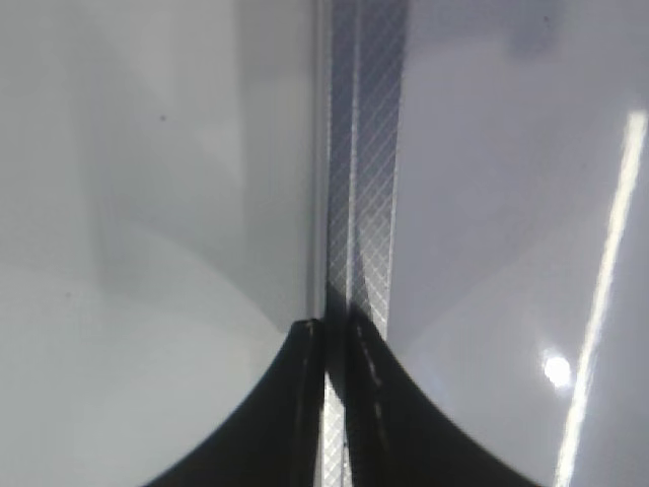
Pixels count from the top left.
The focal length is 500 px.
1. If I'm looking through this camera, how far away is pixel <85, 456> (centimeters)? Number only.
17.1
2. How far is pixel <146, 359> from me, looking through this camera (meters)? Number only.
0.163
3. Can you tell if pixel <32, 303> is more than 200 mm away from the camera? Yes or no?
No.
